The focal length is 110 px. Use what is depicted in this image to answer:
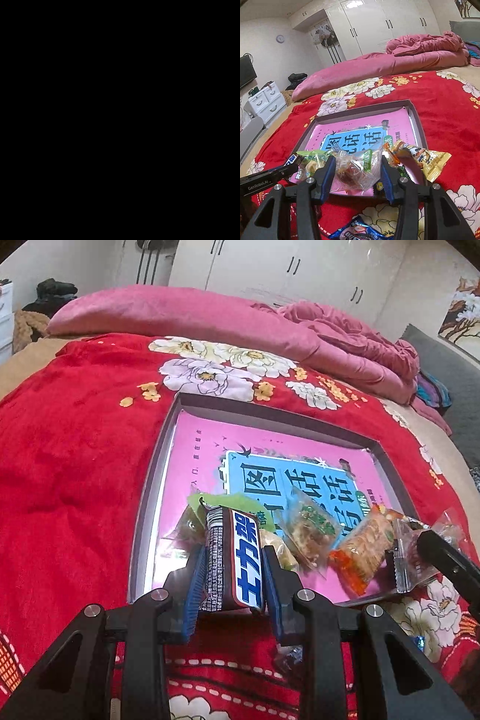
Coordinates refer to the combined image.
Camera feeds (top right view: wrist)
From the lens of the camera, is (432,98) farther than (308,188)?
Yes

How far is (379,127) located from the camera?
0.268m

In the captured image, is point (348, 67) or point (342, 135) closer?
point (342, 135)

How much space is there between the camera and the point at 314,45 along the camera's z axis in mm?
2677

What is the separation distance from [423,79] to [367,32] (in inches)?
92.59

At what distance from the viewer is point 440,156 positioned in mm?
103

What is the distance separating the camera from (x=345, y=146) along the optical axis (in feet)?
0.824

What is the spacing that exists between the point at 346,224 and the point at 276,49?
2.814 metres

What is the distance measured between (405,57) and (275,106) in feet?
5.341

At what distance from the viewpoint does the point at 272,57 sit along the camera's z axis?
4.941ft

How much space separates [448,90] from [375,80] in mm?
307

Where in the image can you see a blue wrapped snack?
[358,230]

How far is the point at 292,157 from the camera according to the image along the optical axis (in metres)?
0.186

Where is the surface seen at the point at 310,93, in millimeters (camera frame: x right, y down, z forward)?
(-332, -186, 704)

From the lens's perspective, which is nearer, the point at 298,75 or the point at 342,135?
the point at 342,135

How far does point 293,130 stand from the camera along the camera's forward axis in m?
0.402

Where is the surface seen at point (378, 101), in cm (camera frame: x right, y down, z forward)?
(5.7, -5.6, 34.2)

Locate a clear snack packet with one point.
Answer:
(358, 168)

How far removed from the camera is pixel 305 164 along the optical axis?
0.691ft
